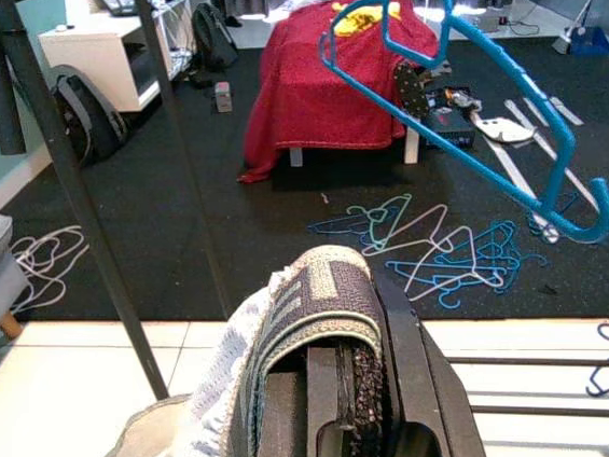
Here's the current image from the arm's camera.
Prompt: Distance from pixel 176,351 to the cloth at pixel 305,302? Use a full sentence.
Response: The cloth at pixel 305,302 and pixel 176,351 sit about 105.3 cm from each other.

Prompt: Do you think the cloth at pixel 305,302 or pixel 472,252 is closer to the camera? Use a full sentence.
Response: Comparing the cloth at pixel 305,302 and pixel 472,252, the smaller distance from the camera belongs to the cloth at pixel 305,302.

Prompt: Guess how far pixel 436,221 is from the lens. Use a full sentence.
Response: In this image, the depth of pixel 436,221 is roughly 137.6 cm.

